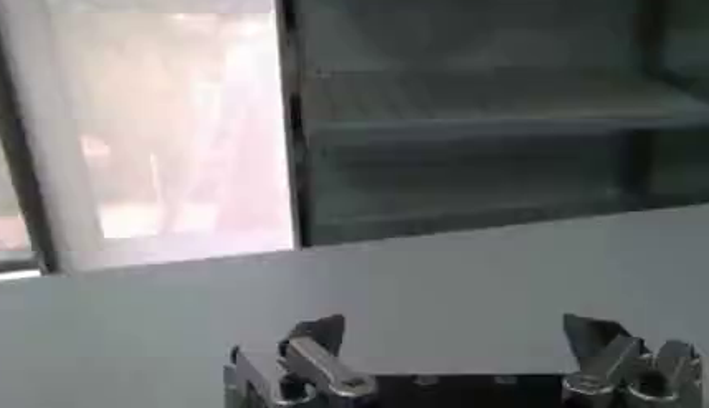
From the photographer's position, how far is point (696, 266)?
1.307 ft

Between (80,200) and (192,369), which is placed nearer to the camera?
(192,369)

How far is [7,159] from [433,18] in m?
1.167

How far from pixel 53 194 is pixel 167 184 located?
0.987ft

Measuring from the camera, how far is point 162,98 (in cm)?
151.1

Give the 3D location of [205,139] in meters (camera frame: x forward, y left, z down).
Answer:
(1.564, 0.404, -0.179)

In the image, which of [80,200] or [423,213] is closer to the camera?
[423,213]

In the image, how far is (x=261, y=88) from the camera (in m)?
1.510

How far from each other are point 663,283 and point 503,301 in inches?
4.96

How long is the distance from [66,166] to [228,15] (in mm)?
608

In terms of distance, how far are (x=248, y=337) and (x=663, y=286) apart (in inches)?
11.53

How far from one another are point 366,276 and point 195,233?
135.7 cm

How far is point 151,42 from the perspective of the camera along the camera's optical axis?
57.12 inches

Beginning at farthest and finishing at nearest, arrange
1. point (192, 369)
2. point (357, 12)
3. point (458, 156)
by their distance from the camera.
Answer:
point (458, 156) > point (357, 12) > point (192, 369)

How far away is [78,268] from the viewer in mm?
1705

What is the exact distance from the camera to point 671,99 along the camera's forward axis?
3.671 feet

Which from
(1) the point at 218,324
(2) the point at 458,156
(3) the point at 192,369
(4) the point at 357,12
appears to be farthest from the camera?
(2) the point at 458,156

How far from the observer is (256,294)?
392 millimetres

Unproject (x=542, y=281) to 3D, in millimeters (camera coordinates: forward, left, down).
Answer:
(390, -139, 58)

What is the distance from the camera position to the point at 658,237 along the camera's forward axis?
1.456 ft

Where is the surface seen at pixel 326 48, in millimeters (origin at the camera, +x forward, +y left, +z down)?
(1292, 63, -365)

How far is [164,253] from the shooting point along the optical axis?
170.0 cm
